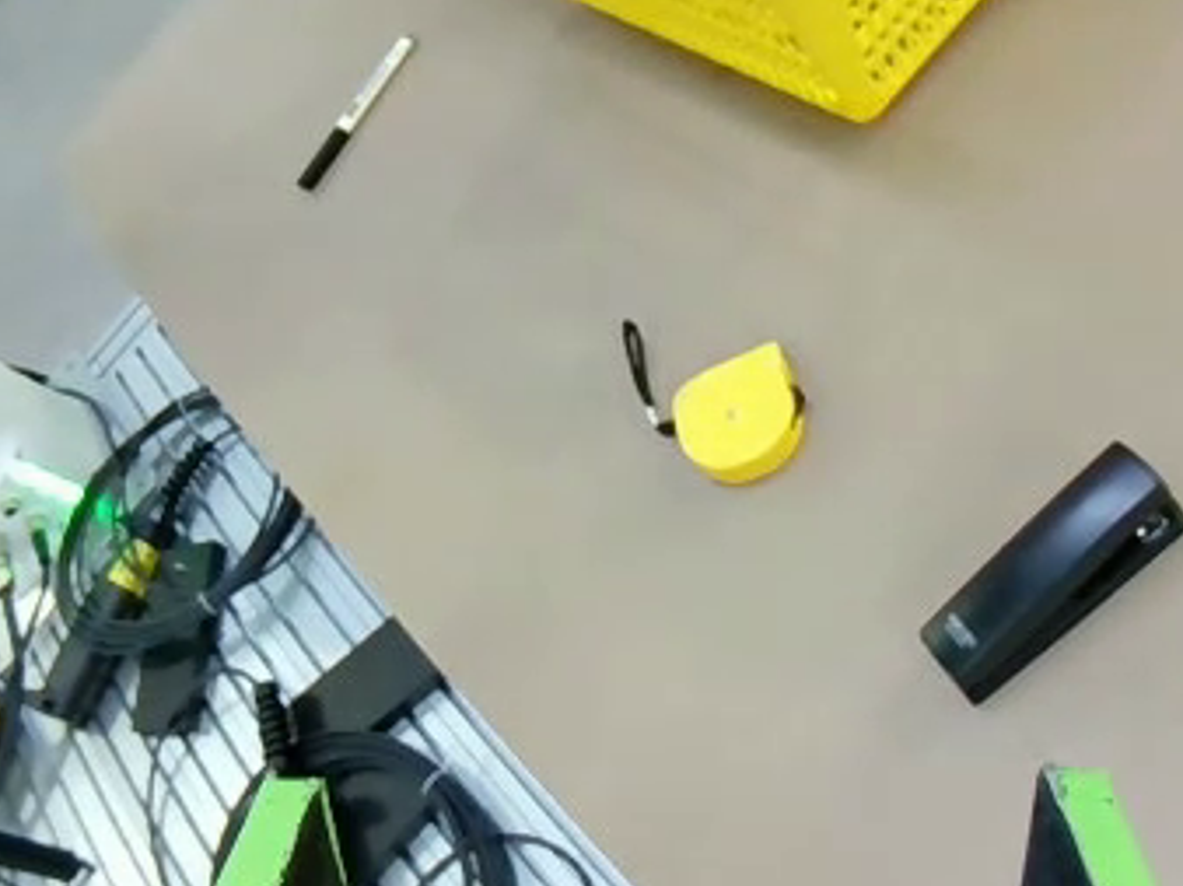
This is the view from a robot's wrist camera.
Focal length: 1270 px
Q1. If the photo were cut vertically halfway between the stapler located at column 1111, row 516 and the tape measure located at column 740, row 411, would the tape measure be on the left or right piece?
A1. left

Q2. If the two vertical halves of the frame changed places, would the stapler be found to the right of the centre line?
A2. no

